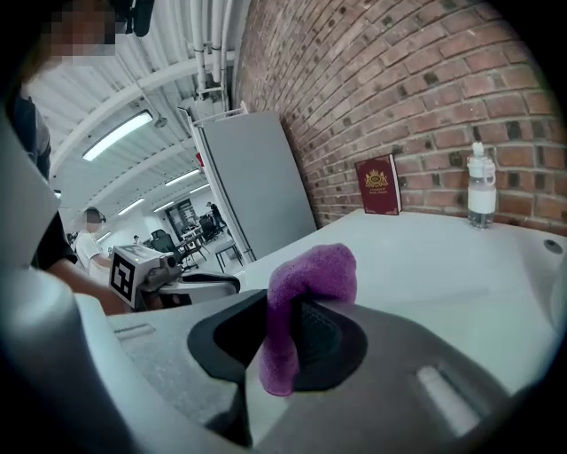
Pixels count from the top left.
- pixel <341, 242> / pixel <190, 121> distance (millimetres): 1638
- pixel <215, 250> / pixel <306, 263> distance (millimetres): 2347
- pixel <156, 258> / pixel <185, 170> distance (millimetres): 4779
